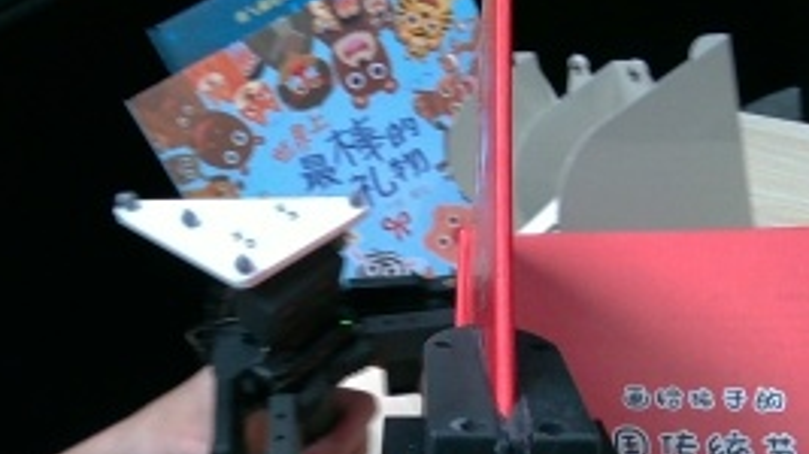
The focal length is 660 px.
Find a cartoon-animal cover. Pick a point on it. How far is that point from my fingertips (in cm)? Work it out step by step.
Where the fingertips would meet: at (472, 368), depth ≈ 11.2 cm
Cartoon-animal cover: at (307, 113), depth ≈ 50.6 cm
Forward = object depth − fingertip depth = 50.6 − 11.2 = 39.4 cm
Right of the fingertips ≈ -9.5 cm
Down from the fingertips ≈ -17.3 cm
Total distance = √(forward² + right² + down²) = √(39.4² + (-9.5)² + (-17.3)²) = 44.1 cm
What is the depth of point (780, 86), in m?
1.426
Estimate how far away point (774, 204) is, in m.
0.486
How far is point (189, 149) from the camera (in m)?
0.495
